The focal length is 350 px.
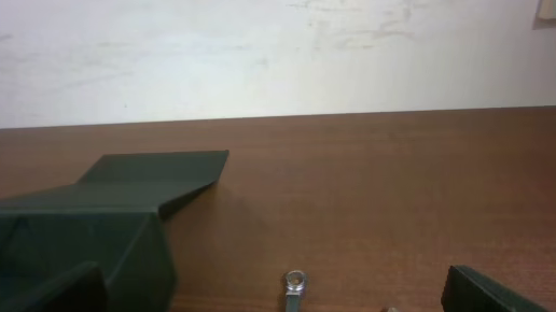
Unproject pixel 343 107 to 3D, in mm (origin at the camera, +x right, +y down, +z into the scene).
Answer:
(117, -88, 630)

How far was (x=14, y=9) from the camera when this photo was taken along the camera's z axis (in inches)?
22.89

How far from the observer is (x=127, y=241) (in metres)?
0.317

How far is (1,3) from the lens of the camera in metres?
0.578

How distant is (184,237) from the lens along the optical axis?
1.276 ft

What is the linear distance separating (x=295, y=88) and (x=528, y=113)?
0.390 meters

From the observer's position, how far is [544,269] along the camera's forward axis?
0.318m

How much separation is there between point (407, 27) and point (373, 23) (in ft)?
0.180

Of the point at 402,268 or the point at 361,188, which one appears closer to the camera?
the point at 402,268

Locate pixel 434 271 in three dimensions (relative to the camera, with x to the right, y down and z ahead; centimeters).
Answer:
(14.6, 10.8, 32.5)

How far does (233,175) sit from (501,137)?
0.402m

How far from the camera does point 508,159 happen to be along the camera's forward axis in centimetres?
47.1

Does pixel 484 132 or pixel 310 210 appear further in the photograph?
pixel 484 132

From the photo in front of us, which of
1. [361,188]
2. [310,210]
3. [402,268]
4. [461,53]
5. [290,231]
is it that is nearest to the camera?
[402,268]

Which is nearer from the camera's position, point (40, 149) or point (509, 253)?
point (509, 253)

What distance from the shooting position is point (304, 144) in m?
0.548

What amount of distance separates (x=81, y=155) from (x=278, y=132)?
32.7 cm

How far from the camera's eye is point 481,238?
13.97 inches

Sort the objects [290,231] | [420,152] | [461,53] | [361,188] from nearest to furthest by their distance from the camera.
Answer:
1. [290,231]
2. [361,188]
3. [420,152]
4. [461,53]

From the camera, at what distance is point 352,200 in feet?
1.383

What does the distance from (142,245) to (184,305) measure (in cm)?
9.7

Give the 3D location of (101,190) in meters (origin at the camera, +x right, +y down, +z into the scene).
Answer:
(-0.220, 0.044, 0.434)

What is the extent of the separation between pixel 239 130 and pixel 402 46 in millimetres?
304
